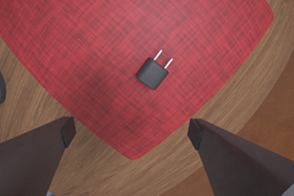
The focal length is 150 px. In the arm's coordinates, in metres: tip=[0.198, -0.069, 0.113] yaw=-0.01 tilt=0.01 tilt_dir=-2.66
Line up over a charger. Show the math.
Charger: pixel (153, 72)
Spot straight below the gripper: (133, 79)
Gap right in the image ≈ 0.025 m
Gap up in the image ≈ 0.016 m
Image right, in the arm's axes = (cos(yaw), sin(yaw)) = (cos(-0.01), sin(-0.01)) = (1.000, -0.010)
Image up, in the arm's axes = (-sin(yaw), cos(yaw)) = (0.010, 1.000)
Move = gap right × image right + gap up × image up = 0.025 × (1.000, -0.010) + 0.016 × (0.010, 1.000) = (0.025, 0.016) m
Target = tip + move = (0.198, -0.069) + (0.025, 0.016) = (0.223, -0.053) m
Length of the move = √(0.025² + 0.016²) = 0.030 m
Already lined up (within 0.02 m)? 0.030 ≥ 0.02, so no
